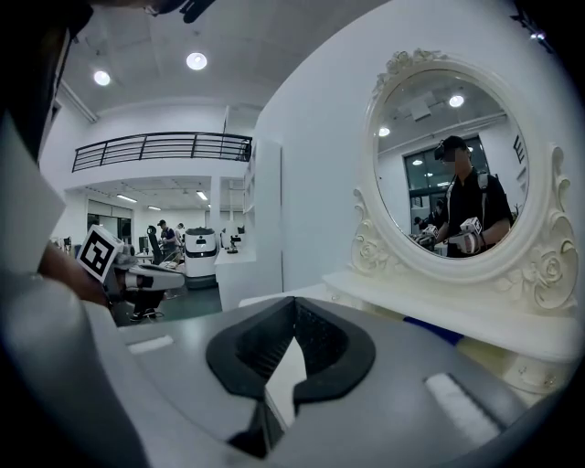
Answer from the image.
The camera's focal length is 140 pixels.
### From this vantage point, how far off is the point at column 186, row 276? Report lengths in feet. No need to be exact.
6

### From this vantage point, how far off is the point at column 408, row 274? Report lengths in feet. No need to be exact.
1

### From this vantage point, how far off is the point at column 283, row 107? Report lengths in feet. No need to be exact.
4

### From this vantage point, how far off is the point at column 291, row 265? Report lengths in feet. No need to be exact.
4

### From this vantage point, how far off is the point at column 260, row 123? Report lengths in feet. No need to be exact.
8

